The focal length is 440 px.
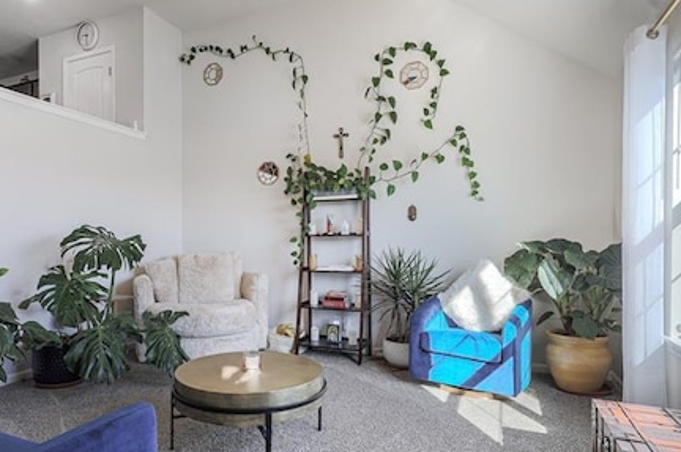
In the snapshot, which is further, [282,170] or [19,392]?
[282,170]

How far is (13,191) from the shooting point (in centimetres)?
302

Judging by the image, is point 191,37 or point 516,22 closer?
point 516,22

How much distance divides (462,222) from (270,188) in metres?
1.91

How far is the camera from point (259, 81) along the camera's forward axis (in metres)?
4.67

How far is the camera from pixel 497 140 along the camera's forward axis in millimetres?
4050

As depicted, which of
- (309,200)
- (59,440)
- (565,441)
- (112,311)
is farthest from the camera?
(309,200)

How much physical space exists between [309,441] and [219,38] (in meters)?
4.27

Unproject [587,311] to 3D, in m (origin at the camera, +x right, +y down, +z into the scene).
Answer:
(1.81, 0.65, 3.54)

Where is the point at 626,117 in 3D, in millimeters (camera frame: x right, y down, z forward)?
(1516, -577, 2650)

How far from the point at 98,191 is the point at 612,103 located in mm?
4366

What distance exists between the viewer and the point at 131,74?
171 inches

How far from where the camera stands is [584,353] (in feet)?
10.6

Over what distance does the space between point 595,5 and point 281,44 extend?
2.74 meters

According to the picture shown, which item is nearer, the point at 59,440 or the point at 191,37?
the point at 59,440

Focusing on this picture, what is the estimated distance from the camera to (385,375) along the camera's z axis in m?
3.55

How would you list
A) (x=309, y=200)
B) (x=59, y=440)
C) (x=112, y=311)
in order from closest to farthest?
(x=59, y=440)
(x=112, y=311)
(x=309, y=200)

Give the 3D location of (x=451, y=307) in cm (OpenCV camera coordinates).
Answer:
(81, 63, 341)

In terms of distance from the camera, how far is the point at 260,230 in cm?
457

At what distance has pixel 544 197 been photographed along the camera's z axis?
3.92 meters

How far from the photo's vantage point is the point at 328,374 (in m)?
3.52

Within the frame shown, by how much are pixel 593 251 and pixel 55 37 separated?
5698mm

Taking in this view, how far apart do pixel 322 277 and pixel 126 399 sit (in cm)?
220
